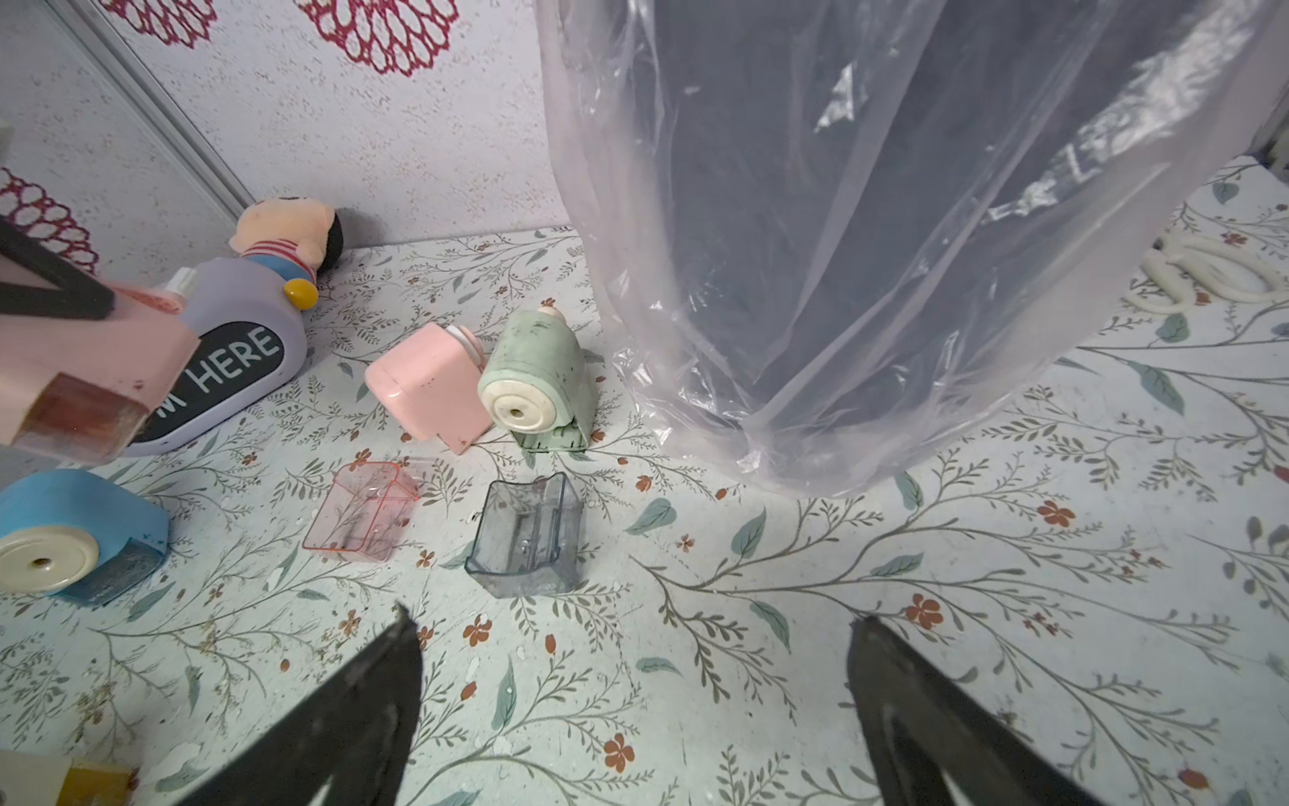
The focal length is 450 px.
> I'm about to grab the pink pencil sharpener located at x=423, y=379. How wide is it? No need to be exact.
Maybe 3 inches.
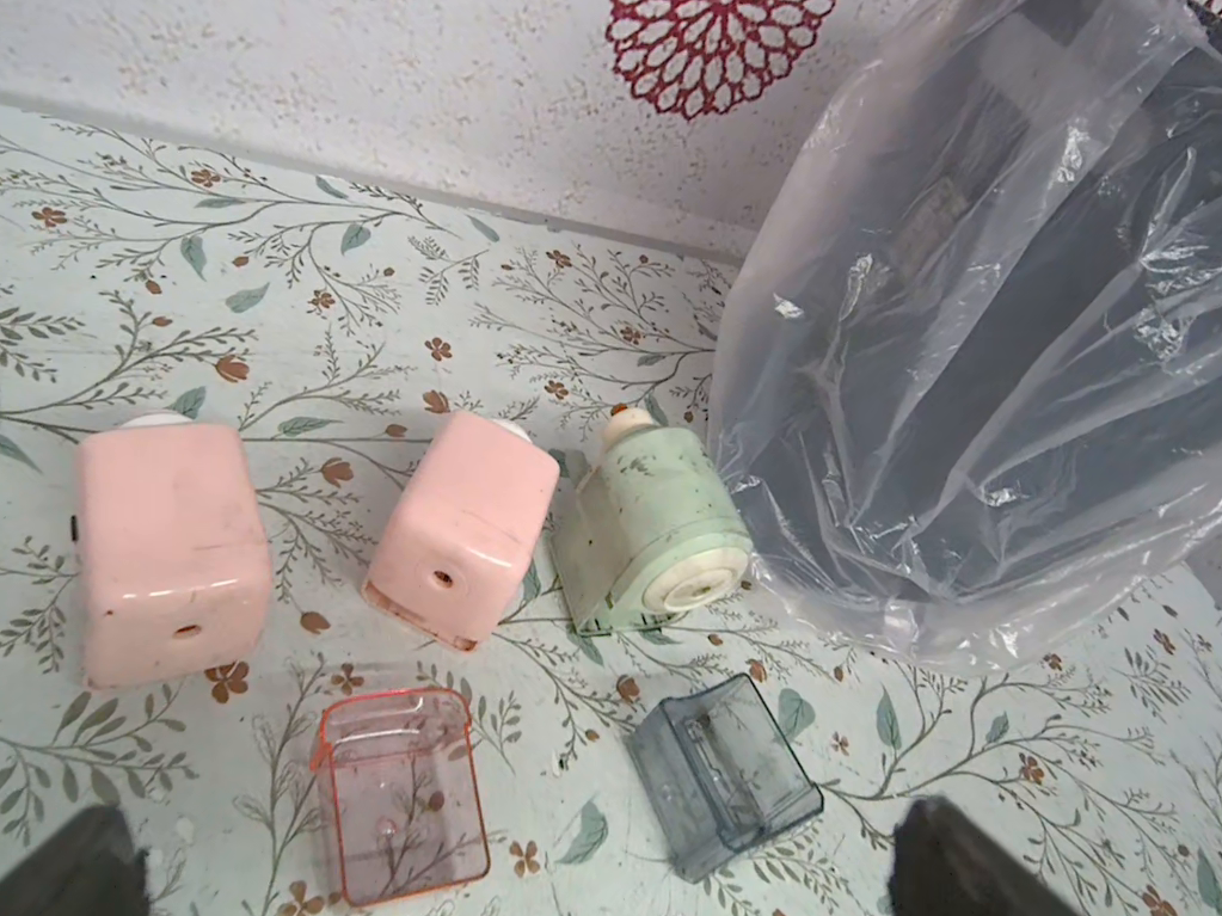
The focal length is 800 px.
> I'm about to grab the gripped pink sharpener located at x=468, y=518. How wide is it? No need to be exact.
Maybe 2 inches.
